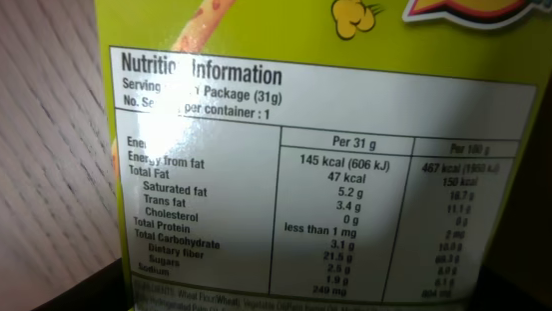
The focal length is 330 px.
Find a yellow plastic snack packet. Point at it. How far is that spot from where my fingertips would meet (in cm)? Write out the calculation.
Where the fingertips would meet: at (291, 256), depth ≈ 9.5 cm
Yellow plastic snack packet: at (324, 86), depth ≈ 5.3 cm
Ahead = object depth - fingertip depth = 5.3 - 9.5 = -4.2 cm
Right of the fingertips ≈ 0.6 cm
Down from the fingertips ≈ -4.3 cm
Total distance = √(ahead² + right² + down²) = √((-4.2)² + 0.6² + (-4.3)²) = 6.0 cm
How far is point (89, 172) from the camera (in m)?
0.11
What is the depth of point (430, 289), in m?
0.06
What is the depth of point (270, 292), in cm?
6.3
